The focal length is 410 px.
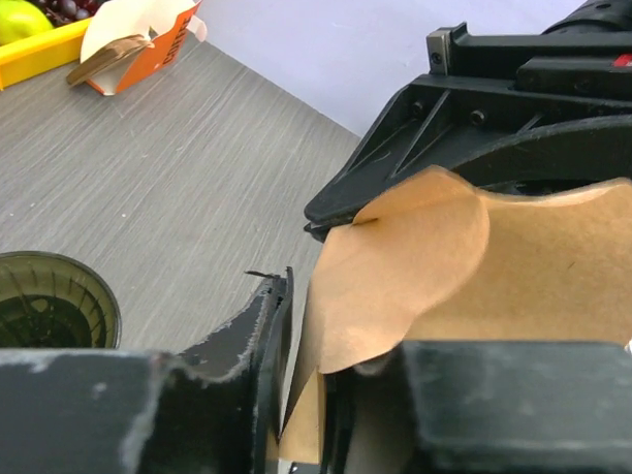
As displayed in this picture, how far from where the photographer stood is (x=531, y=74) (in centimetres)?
14.4

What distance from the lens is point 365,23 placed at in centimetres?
62.8

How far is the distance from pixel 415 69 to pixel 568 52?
21.83 inches

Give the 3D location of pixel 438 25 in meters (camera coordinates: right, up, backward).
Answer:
(0.182, 0.314, -0.598)

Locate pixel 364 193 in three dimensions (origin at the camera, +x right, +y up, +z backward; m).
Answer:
(0.019, 0.017, -0.163)

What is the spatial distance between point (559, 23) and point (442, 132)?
76 millimetres

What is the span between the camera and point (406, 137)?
0.180 meters

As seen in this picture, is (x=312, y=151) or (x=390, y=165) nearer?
(x=390, y=165)

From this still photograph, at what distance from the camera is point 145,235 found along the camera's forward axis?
18.47 inches

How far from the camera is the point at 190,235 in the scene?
1.622ft

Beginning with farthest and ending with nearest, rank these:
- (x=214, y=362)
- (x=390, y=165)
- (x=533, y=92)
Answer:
(x=390, y=165) → (x=533, y=92) → (x=214, y=362)

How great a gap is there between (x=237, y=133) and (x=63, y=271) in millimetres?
400

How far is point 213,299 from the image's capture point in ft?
1.530

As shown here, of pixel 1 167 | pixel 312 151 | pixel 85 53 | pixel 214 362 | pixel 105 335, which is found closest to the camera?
pixel 214 362

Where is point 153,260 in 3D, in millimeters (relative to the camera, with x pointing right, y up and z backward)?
(-185, -27, -458)

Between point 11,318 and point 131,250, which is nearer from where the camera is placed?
point 11,318

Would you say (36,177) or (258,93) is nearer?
(36,177)

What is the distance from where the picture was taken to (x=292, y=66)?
71.0cm

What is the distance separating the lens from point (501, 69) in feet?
0.548

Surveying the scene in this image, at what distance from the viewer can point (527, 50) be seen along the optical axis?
0.154 metres

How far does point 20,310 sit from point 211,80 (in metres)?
0.487

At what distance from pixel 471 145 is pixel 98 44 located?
53.3 cm

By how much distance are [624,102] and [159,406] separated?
0.504 ft
